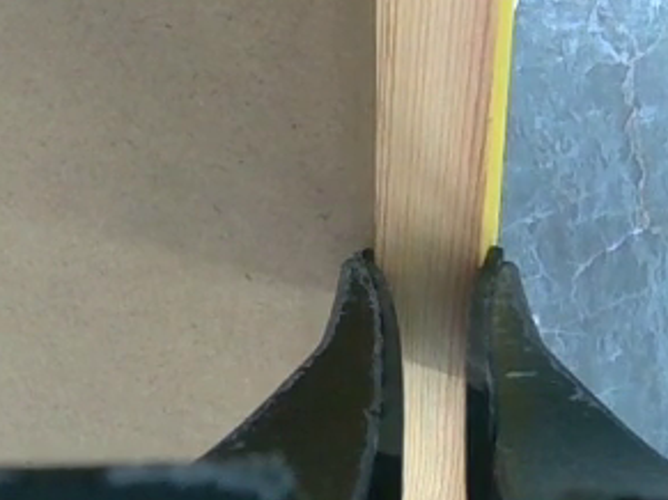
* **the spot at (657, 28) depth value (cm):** 23.3
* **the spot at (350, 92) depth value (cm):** 22.9
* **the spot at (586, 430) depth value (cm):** 8.5
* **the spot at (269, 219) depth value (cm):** 24.9
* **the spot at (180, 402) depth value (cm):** 28.3
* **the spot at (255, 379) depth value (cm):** 27.7
